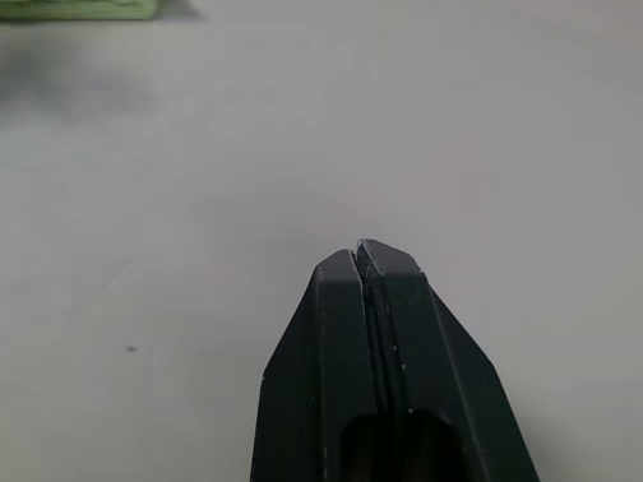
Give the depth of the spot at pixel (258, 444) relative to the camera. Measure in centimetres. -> ~5.8cm
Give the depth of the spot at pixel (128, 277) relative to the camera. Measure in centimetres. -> ~19.7cm
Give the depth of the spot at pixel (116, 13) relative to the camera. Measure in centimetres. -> ~39.6cm
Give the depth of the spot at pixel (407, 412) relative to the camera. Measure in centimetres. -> ~5.9cm
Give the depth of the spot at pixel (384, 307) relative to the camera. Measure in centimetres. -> ~7.2cm
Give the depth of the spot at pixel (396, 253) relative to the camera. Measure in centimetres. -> ~8.8cm
